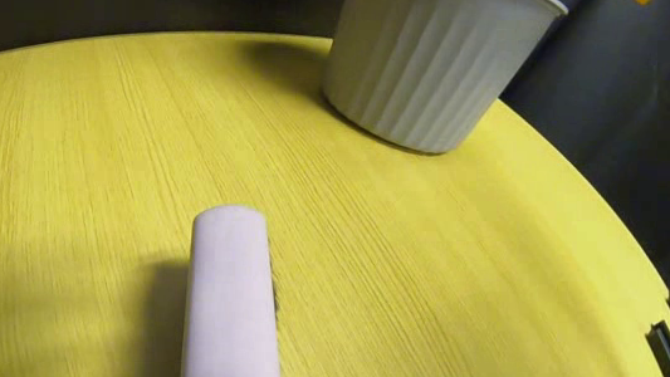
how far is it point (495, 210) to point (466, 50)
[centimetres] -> Looks like 18.9 centimetres.
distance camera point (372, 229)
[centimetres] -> 31.8 centimetres or so.
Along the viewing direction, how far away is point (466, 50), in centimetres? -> That's 35.5 centimetres.
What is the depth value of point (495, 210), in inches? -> The camera is 16.5 inches from point (495, 210).
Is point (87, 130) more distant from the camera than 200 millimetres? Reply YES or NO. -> YES.
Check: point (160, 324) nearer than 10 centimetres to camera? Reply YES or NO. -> NO.
